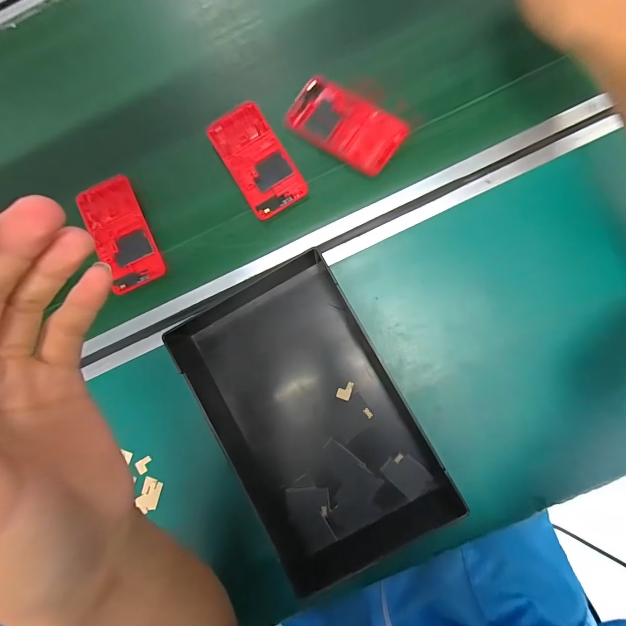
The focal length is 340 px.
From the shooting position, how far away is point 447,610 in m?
0.325

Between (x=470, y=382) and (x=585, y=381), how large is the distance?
0.106 meters

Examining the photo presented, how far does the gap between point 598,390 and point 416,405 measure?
172mm

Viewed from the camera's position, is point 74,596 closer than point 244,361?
Yes

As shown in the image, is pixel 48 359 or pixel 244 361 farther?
pixel 244 361

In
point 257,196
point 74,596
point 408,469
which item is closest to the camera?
point 74,596

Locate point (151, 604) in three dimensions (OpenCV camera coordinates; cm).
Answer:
(-9.1, 16.4, 19.0)

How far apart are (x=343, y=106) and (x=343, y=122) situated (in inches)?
0.76

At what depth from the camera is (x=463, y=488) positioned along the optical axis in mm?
321

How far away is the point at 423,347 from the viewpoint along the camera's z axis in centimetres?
34.4

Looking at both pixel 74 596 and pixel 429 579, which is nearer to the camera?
pixel 74 596

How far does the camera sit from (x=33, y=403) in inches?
6.09

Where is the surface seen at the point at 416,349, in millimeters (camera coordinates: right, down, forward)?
(105, 37, 343)

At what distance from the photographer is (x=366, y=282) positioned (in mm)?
352

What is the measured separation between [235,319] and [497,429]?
0.923 ft

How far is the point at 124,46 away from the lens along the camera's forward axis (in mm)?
516

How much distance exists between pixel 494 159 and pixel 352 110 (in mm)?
155

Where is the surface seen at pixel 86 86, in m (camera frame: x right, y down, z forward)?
(-0.327, -0.327, 0.488)

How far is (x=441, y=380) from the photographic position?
1.115ft

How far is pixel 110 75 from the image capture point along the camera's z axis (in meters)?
0.510

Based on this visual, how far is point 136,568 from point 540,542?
0.404m

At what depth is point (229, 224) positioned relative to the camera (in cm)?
35.6

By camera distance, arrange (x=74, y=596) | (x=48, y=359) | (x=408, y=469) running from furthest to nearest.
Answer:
(x=408, y=469) → (x=48, y=359) → (x=74, y=596)
